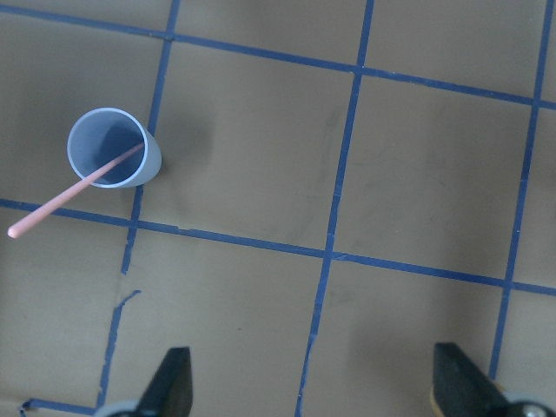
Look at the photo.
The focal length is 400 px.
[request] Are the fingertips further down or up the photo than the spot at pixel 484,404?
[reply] up
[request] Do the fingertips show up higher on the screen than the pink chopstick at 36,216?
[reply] no
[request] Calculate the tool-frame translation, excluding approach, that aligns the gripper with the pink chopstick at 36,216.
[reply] left 7.7 inches and up 1.4 inches
